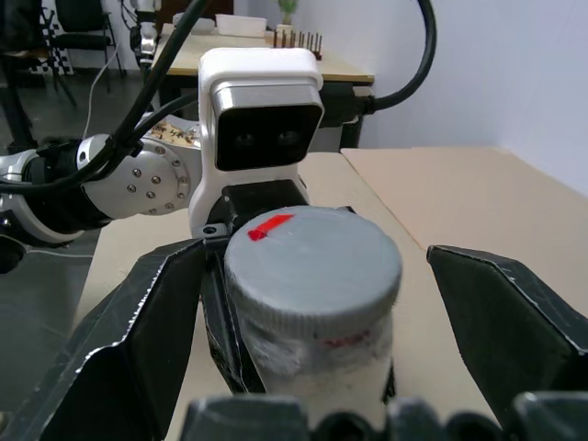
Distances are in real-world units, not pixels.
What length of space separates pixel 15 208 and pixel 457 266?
0.260 m

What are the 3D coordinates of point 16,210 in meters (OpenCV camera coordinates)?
(-0.177, -0.005, 0.233)

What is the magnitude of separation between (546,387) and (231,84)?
0.395ft

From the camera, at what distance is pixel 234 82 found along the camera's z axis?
0.130m

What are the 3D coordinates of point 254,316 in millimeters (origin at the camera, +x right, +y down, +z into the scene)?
(-8, 23, 85)

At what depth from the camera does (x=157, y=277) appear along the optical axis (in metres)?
0.071

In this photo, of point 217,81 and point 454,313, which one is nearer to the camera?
point 454,313

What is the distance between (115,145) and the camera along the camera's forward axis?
163 millimetres

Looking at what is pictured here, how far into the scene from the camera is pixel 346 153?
69.6 centimetres

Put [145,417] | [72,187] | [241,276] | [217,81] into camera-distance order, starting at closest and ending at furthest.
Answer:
[145,417]
[241,276]
[217,81]
[72,187]

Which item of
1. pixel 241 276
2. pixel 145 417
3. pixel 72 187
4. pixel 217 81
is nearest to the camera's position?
pixel 145 417

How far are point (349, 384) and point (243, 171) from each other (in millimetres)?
100

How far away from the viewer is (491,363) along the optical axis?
7.6cm

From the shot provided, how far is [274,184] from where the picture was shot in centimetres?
17.1

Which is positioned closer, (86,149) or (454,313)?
(454,313)

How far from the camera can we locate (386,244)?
0.099 metres

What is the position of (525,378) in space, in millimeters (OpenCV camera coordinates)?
(43, 30, 67)

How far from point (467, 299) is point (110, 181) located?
8.29 inches

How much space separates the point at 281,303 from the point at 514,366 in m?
0.047

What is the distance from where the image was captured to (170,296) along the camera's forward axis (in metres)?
0.073

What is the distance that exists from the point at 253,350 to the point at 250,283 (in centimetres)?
1.8

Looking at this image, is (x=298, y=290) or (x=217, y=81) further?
(x=217, y=81)

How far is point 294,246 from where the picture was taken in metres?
0.097
